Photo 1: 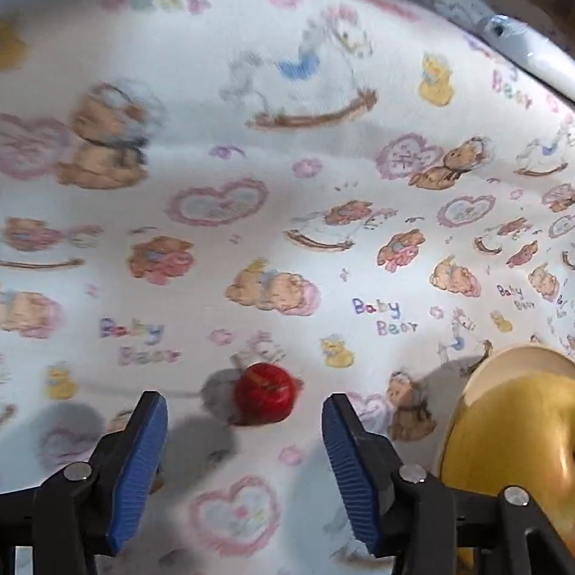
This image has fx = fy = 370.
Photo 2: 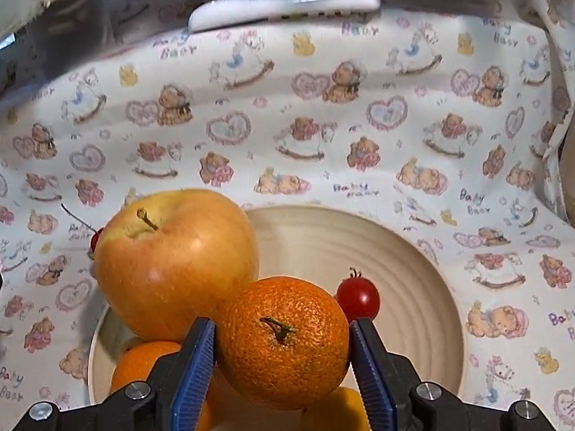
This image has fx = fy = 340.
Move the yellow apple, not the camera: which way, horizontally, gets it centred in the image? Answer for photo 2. right
